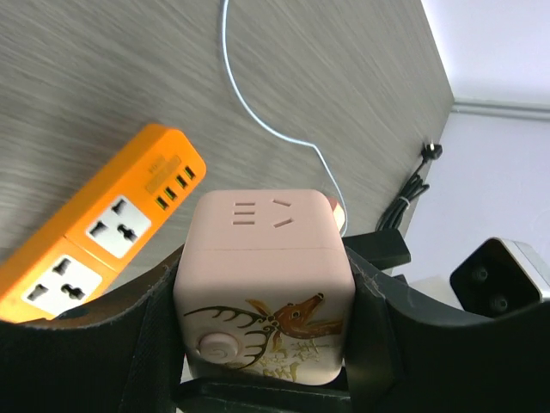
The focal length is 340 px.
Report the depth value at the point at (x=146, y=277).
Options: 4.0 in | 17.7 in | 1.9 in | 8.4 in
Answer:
4.0 in
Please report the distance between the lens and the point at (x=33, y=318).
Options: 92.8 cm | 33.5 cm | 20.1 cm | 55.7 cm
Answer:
20.1 cm
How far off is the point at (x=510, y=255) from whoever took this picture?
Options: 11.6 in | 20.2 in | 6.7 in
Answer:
6.7 in
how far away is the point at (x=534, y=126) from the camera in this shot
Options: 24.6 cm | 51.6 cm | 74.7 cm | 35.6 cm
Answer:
74.7 cm
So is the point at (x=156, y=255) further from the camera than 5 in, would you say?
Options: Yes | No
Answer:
Yes
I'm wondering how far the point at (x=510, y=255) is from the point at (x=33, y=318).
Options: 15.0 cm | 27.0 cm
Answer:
27.0 cm
